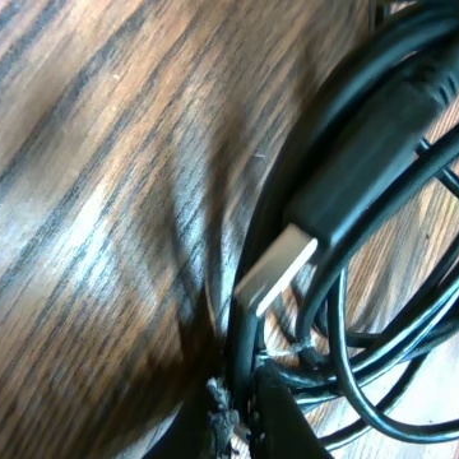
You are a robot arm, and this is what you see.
**Question:** Alignment to the silver connector @ (287, 255), two components please: lateral and vertical. Answer in a sentence.
**Answer:** To line the gripper up with the silver connector @ (287, 255), it should move 0.3in right and 1.3in up.

